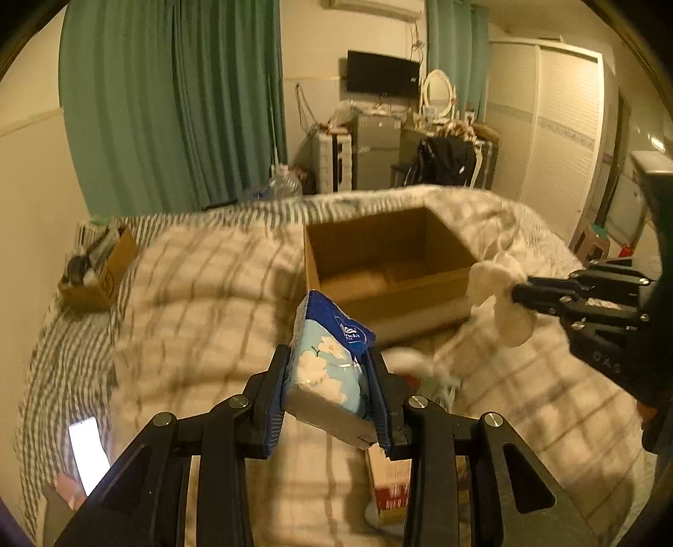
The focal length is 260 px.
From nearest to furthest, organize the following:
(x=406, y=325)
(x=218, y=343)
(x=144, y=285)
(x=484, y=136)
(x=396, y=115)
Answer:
(x=218, y=343)
(x=406, y=325)
(x=144, y=285)
(x=396, y=115)
(x=484, y=136)

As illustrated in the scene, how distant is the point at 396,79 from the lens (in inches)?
69.14

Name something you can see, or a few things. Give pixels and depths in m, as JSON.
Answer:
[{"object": "blue tissue pack", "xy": [331, 367], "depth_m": 0.097}, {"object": "bed", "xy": [202, 303], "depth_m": 0.338}]

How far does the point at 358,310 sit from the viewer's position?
27.9 cm

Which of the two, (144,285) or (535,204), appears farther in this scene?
(535,204)

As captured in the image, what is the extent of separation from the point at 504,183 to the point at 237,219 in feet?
9.23

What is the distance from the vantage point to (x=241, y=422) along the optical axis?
6.6 cm

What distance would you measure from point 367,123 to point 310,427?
214.0 centimetres

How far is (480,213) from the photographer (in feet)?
1.53

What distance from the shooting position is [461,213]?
0.49 metres

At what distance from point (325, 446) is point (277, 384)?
152mm

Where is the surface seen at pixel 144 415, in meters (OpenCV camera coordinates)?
(-0.189, 0.132, 0.195)

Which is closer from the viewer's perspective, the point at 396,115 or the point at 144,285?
the point at 144,285

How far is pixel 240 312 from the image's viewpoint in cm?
32.7

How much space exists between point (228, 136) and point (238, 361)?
232.1 centimetres

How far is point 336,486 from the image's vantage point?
16.2 centimetres

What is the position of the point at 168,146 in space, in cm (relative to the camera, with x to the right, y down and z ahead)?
(-117.9, -106.1, 145.9)

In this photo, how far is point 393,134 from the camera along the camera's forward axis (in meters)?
1.85
